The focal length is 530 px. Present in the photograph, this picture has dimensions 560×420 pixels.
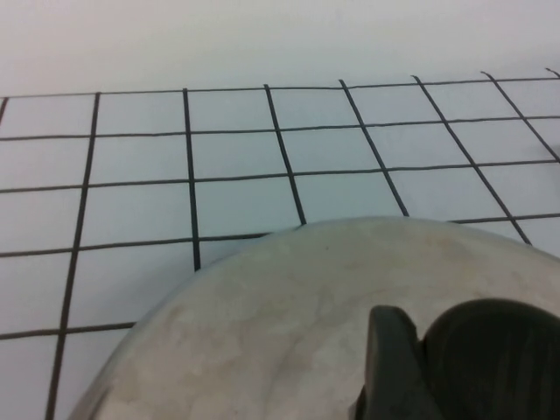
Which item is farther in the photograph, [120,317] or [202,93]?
[202,93]

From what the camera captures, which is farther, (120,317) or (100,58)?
(100,58)

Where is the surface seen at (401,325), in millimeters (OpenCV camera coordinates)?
(24, 21, 101)

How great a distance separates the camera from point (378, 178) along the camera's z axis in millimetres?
331

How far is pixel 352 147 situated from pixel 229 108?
0.09 meters

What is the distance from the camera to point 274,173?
0.33 metres

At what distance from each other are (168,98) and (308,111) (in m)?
0.10

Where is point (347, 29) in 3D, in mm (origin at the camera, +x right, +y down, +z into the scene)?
(50, -133, 375)

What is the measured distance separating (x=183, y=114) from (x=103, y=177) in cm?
8.2

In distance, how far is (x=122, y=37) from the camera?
13.70 inches

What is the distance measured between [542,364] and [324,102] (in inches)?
11.52

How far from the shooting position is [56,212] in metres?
0.29

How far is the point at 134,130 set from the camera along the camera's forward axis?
353 millimetres

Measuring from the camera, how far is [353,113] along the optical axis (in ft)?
1.26

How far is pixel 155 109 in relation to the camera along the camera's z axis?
370mm

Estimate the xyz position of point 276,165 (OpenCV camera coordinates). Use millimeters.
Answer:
(0, -33, 334)

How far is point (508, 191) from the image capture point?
12.91 inches

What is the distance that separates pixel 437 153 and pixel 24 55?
27.8 cm

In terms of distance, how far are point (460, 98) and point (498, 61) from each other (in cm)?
4.8

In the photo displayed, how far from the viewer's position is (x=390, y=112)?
38.8 centimetres
